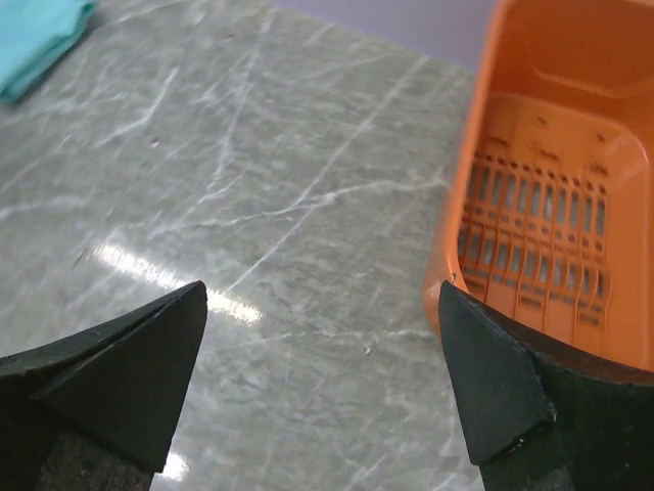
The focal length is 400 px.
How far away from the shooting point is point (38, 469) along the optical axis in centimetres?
6.9

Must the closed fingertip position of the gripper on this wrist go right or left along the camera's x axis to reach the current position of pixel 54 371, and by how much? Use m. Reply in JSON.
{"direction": "left", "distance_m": 0.044}

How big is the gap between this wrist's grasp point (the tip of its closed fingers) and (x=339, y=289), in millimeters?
301

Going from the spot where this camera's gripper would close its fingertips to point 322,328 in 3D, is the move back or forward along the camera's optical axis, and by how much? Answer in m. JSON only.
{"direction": "forward", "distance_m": 0.283}

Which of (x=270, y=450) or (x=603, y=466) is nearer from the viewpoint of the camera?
(x=603, y=466)

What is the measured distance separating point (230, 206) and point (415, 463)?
341mm

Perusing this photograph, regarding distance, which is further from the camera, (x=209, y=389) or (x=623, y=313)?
(x=623, y=313)

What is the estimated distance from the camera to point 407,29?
0.561 m

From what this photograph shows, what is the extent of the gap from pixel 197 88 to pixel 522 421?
567 millimetres

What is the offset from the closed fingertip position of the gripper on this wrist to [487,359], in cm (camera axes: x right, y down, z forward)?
(4.4, 1.1, -4.9)

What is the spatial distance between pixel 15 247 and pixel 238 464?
34.7 centimetres

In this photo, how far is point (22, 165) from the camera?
488 mm

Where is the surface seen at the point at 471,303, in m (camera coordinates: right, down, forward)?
(0.040, 0.018, 0.118)

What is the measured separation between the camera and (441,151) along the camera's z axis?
1.704 ft

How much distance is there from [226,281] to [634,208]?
489 millimetres

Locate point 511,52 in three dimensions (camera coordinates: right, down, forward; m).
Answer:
(0.204, -0.220, 0.460)

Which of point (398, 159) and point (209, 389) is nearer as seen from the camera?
point (209, 389)

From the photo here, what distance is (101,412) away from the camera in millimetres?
83

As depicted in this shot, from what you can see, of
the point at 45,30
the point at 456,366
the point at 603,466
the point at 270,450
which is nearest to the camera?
the point at 603,466

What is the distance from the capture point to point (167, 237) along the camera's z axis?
1.515ft

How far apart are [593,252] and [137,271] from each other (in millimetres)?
516

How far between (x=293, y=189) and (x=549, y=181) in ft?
1.020

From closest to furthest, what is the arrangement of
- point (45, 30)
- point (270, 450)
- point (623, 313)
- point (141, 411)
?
point (141, 411)
point (270, 450)
point (623, 313)
point (45, 30)

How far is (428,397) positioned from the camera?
16.19 inches

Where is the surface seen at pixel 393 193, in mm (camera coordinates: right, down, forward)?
(73, -61, 494)

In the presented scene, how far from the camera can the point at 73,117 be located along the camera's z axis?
51.6cm

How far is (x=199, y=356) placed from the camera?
416 millimetres
